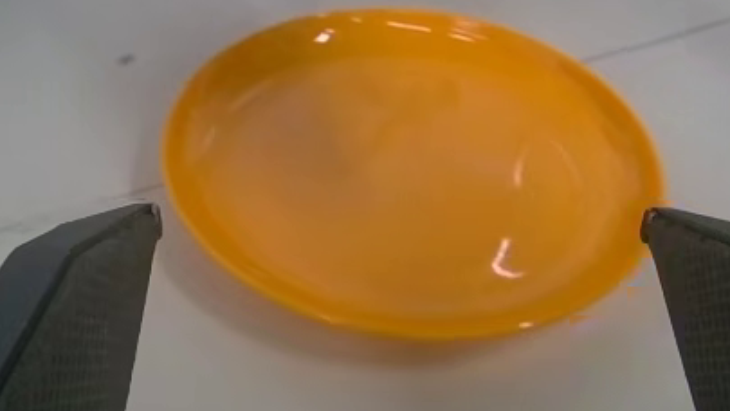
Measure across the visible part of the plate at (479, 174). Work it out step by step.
Real size: about 18.5 cm
Edges: (164, 174), (660, 174)
Size in the image = 660 - 164 = 496 px
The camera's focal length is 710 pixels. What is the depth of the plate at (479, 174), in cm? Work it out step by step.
Depth = focal length * real size / size in the image = 710 * 18.5 / 496 = 26.5 cm
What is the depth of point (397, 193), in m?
0.272
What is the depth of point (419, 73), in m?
0.330
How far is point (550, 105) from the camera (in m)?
0.315
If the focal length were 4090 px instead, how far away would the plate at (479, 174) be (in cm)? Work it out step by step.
Depth = focal length * real size / size in the image = 4090 * 18.5 / 496 = 152.6 cm
